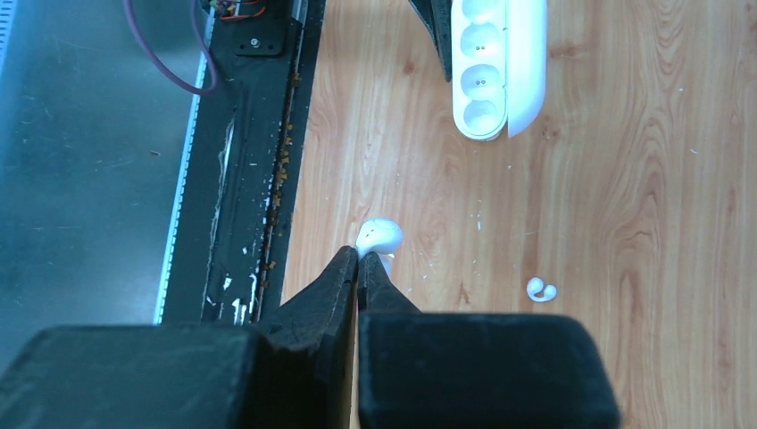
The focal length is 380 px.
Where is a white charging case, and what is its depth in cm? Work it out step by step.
Location: (497, 29)
Opposite edges: (452, 70), (545, 70)
Apparent size = 545 - 452 = 93 px
Real size ~ 3.9 cm
Depth = focal length * real size / apparent size = 380 * 3.9 / 93 = 15.9 cm
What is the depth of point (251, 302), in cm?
45.1
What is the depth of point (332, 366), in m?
0.07
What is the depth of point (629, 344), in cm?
36.7
